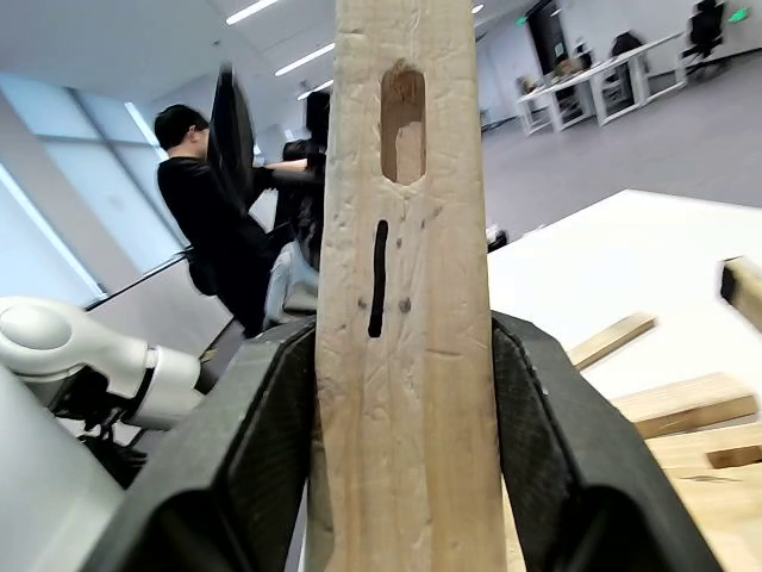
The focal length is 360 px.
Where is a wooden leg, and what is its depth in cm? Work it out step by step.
Location: (406, 479)
Edge pixels: (320, 286), (486, 286)
Span in the image = 486 − 320 = 166 px
Physical span ≈ 3.5 cm
Depth = focal length × physical span / span in the image = 360 × 3.5 / 166 = 7.6 cm
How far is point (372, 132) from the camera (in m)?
0.083
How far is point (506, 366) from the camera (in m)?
0.069
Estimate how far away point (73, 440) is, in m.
0.214
